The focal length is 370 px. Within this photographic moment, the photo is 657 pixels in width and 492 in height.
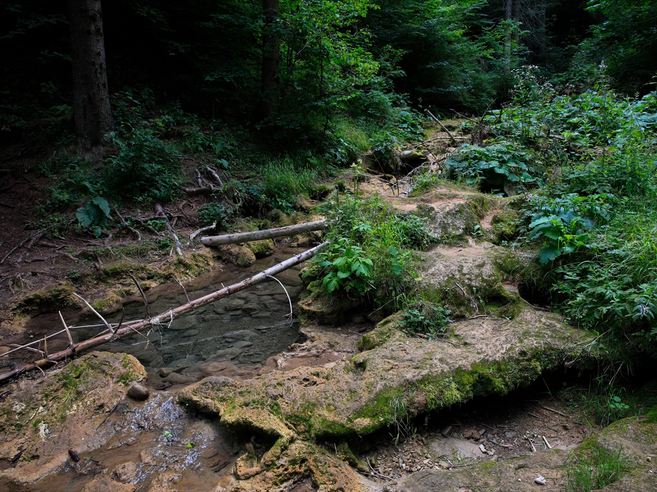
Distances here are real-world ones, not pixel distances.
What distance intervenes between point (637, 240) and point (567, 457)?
2167 millimetres

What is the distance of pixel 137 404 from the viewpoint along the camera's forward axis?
3.27 m

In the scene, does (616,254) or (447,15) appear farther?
(447,15)

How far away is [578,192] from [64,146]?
876 centimetres

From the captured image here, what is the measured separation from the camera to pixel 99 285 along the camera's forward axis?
562 centimetres

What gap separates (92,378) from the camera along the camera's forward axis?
3.45m

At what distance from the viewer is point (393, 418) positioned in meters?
2.68

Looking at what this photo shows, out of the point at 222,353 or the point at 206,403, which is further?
the point at 222,353

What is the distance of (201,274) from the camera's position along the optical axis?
6.31m

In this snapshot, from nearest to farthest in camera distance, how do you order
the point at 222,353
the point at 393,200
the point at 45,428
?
the point at 45,428 < the point at 222,353 < the point at 393,200

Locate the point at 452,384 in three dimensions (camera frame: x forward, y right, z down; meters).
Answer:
(2.88, 0.97, 1.08)

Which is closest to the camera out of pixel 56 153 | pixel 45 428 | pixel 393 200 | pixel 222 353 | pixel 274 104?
pixel 45 428

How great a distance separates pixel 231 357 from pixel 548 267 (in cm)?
358

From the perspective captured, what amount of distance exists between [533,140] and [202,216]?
631cm

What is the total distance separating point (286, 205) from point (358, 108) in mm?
5636

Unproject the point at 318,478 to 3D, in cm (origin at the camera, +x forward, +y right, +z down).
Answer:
(237, -7, 149)

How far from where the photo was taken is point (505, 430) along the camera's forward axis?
2.83 m

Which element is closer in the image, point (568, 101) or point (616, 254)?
point (616, 254)

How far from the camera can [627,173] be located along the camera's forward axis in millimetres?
4399

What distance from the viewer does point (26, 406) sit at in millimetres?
3203

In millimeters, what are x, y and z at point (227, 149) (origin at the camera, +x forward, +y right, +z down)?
(8903, -2418, -2321)

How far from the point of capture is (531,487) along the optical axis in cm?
213

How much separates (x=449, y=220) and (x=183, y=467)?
424 cm
